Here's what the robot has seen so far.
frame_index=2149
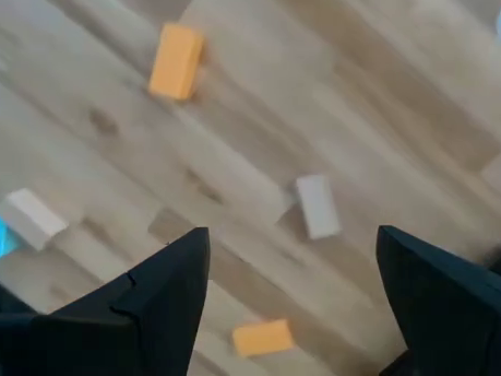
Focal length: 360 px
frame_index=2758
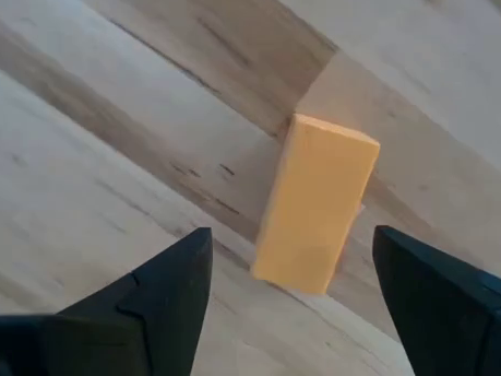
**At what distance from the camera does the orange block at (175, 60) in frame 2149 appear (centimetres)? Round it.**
About 31 centimetres.

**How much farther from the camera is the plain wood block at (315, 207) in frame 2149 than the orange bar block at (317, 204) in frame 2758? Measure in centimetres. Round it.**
22 centimetres.

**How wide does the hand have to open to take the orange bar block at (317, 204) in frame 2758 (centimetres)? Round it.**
About 3 centimetres.

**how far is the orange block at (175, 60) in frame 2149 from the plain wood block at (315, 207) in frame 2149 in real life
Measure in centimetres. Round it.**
About 19 centimetres.

